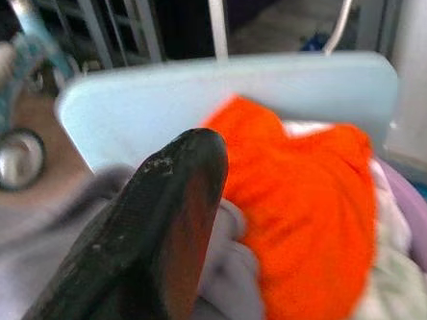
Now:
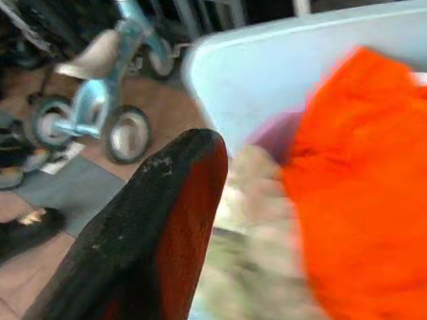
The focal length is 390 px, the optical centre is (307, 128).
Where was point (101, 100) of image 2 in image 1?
out of view
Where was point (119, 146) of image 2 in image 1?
[5, 172]
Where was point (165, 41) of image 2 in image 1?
[72, 58]
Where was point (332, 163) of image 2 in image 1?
hidden
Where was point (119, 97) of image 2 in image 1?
[10, 118]
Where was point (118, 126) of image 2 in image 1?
[7, 150]
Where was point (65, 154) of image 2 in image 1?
out of view
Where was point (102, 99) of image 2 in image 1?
out of view
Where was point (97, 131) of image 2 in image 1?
out of view
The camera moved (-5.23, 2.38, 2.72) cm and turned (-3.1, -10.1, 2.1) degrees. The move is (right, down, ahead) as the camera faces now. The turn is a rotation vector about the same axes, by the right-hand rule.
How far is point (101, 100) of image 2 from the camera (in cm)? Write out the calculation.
Same point in image 1: out of view, so can't triangulate
Estimated depth ≈ 106.9 cm
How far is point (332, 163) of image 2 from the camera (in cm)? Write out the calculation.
Same point in image 1: hidden, so can't triangulate
Estimated depth ≈ 30.3 cm
